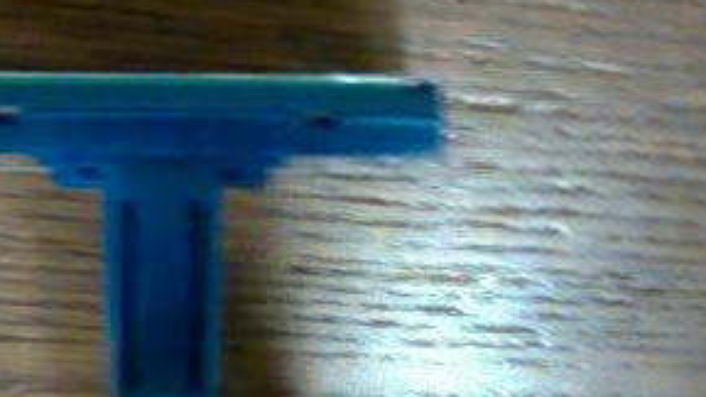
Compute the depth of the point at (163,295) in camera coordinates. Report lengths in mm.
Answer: Approximately 61 millimetres.
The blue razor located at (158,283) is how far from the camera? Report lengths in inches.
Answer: The camera is 2.4 inches from the blue razor located at (158,283).
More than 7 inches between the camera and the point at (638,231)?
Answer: no
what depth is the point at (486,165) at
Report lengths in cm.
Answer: Around 7.6 centimetres.
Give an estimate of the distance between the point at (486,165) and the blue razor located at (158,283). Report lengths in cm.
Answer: Estimated: 3.2 centimetres.
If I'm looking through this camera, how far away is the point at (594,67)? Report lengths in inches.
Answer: 2.9 inches.
